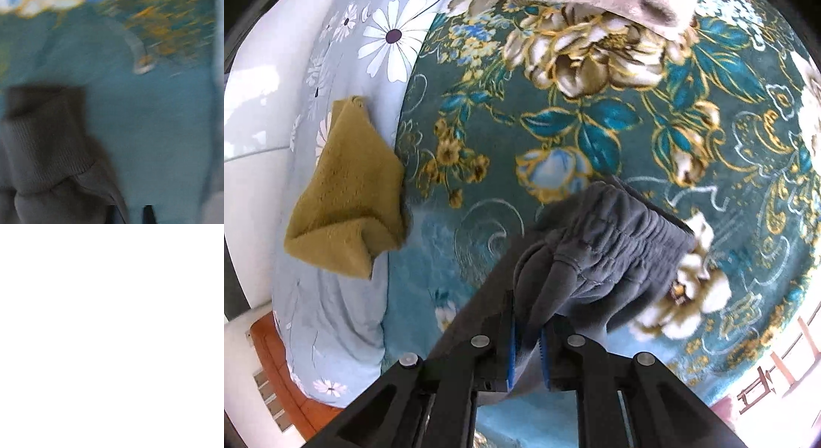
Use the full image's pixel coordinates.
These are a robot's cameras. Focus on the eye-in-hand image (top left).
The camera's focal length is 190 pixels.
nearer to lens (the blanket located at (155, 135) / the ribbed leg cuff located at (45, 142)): the ribbed leg cuff
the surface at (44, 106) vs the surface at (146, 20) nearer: the surface at (44, 106)
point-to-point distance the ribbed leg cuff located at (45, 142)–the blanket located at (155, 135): 0.121 meters
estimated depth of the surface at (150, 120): 0.208 meters
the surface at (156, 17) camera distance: 0.201 meters
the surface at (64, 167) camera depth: 0.167 meters
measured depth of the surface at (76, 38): 0.182 meters
